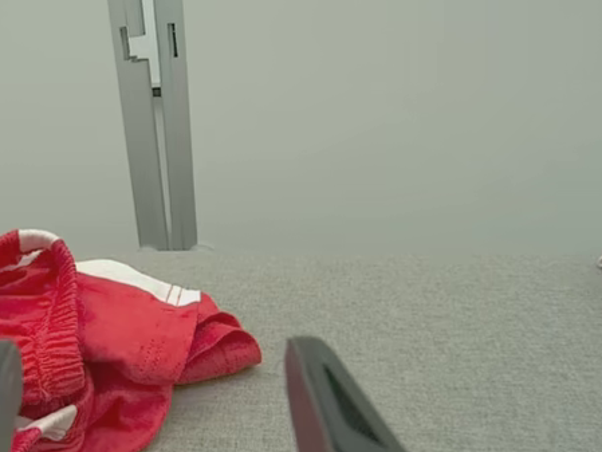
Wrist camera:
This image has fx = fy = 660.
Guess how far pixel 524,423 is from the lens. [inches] 12.4in.
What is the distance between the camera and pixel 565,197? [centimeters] 82.2cm.
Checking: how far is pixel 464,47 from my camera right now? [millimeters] 761mm.
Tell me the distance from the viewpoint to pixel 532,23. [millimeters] 753mm.
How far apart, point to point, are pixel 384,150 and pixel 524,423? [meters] 0.515m.
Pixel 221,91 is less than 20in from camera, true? No.
